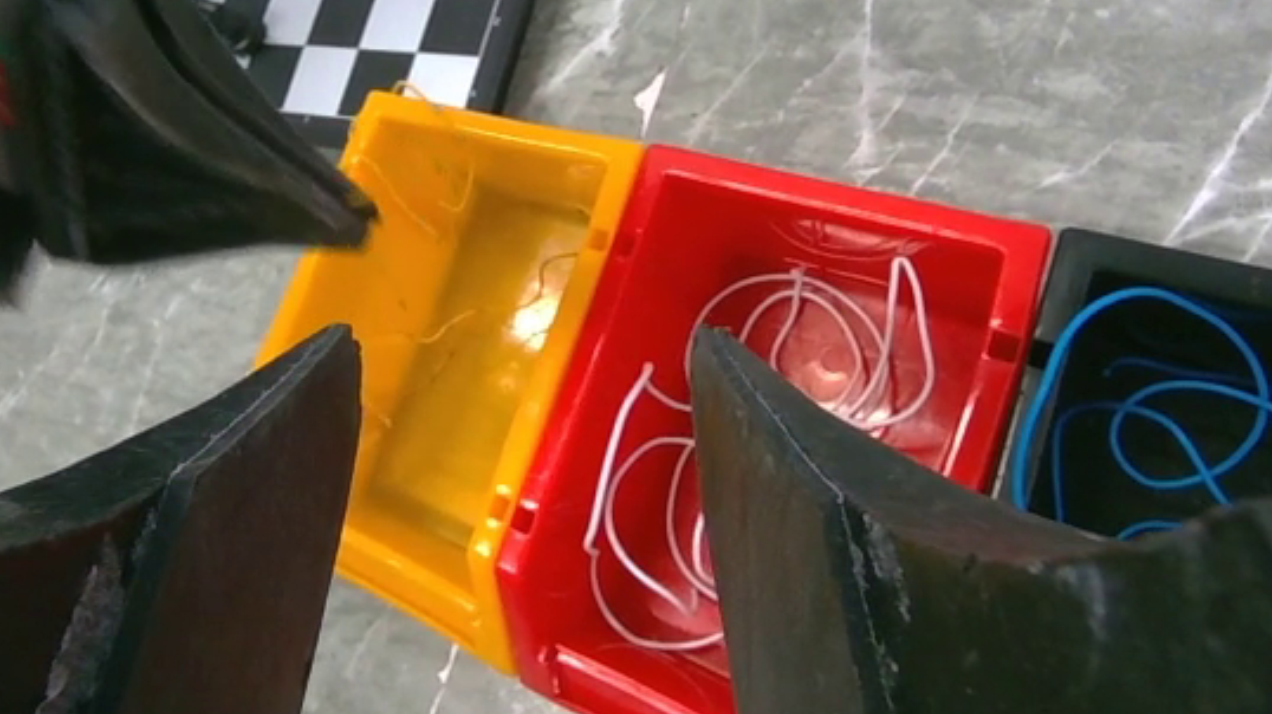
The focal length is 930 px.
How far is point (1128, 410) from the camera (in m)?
0.262
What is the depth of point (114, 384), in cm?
48.3
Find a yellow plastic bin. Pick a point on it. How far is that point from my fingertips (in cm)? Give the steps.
Where the fingertips would meet: at (523, 349), depth: about 14.9 cm
Yellow plastic bin: at (469, 287), depth: about 40.4 cm
Ahead = object depth - fingertip depth = 40.4 - 14.9 = 25.5 cm
Right of the fingertips: about -3.3 cm
Down from the fingertips: about 0.5 cm
Distance = sqrt(ahead^2 + right^2 + down^2) = sqrt(25.5^2 + (-3.3)^2 + 0.5^2) = 25.7 cm
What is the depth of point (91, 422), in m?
0.482
